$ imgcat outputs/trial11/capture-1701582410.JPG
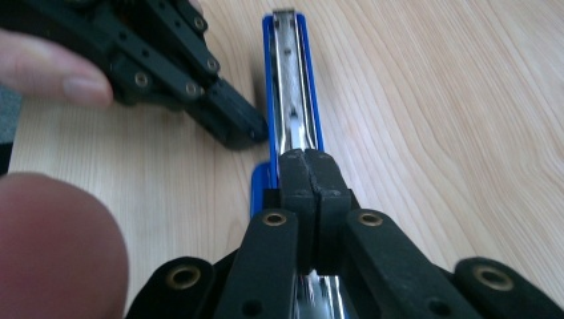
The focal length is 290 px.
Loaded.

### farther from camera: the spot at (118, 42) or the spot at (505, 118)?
the spot at (505, 118)

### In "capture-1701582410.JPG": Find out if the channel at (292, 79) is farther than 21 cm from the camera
no

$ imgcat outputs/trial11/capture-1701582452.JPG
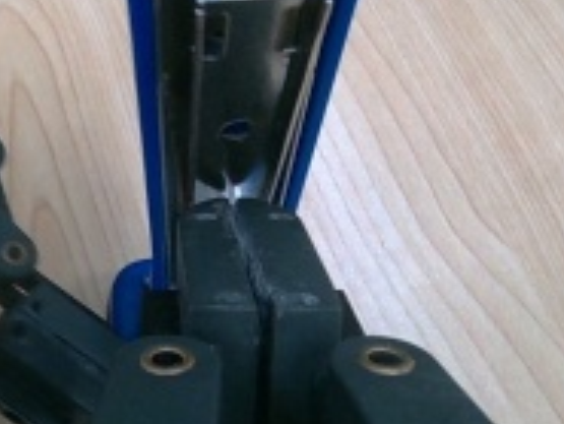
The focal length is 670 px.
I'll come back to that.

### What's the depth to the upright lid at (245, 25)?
approx. 7.8 cm

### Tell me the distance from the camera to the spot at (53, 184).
approx. 19.4 cm

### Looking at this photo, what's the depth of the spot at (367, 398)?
approx. 6.7 cm

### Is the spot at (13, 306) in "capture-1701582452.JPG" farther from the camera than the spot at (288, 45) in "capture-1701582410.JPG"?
no

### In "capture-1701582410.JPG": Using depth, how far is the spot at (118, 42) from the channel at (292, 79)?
approx. 7.9 cm

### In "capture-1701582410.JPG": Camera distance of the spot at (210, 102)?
approx. 13.8 cm

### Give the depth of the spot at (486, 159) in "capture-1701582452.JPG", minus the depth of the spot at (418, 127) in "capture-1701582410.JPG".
4.2 cm

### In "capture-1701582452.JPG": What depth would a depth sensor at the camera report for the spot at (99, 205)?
approx. 19.2 cm

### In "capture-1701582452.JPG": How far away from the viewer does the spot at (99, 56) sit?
approx. 22.2 cm

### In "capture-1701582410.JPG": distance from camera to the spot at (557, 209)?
approx. 15.5 cm

